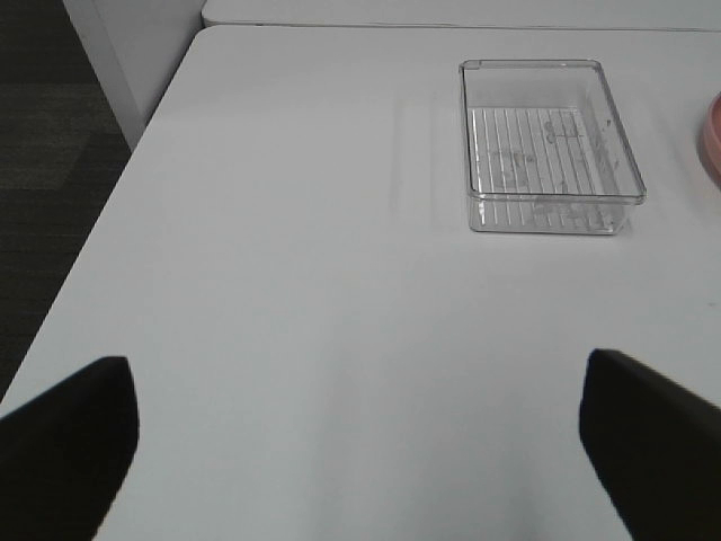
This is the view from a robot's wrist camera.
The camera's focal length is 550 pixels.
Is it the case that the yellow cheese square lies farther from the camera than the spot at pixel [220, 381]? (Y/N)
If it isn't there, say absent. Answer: absent
